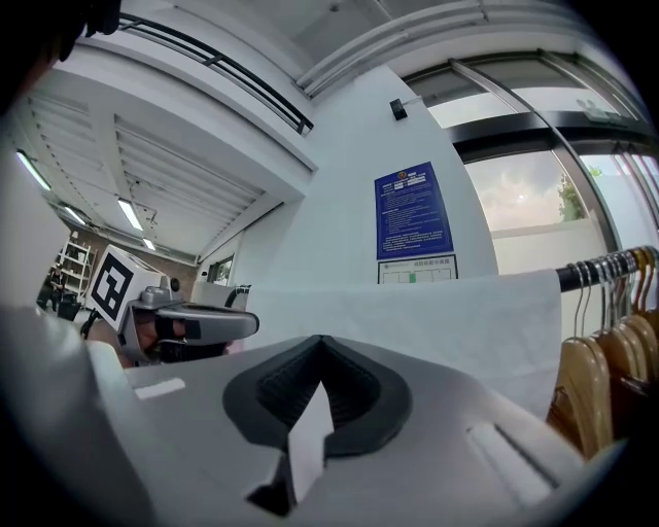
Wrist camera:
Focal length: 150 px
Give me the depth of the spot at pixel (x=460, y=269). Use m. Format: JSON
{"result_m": 0.431}

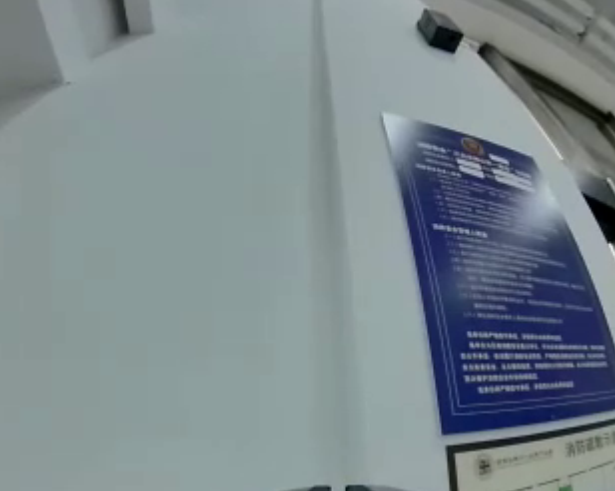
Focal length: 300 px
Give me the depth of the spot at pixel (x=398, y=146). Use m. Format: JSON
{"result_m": 0.422}

